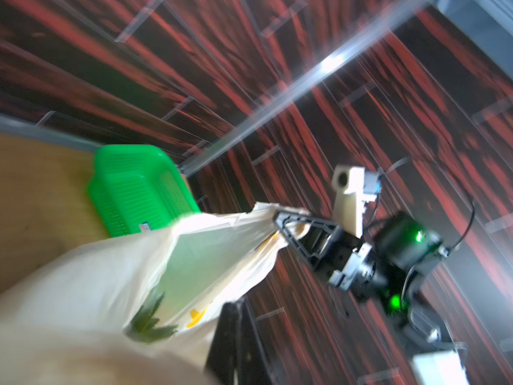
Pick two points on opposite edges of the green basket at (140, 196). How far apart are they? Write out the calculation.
True size ≈ 24.1 cm
Opposite edges: (95, 207), (175, 167)
Size in the image = √((175 - 95)² + (207 - 167)²) = 89 px
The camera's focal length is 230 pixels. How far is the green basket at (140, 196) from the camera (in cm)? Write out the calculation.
Depth = focal length · true size / size in the image = 230 · 24.1 / 89 = 62.3 cm
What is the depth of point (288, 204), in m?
0.764
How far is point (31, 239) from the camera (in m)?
0.394
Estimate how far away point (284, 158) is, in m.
0.786
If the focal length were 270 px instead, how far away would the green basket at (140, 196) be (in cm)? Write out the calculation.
Depth = focal length · true size / size in the image = 270 · 24.1 / 89 = 73.1 cm
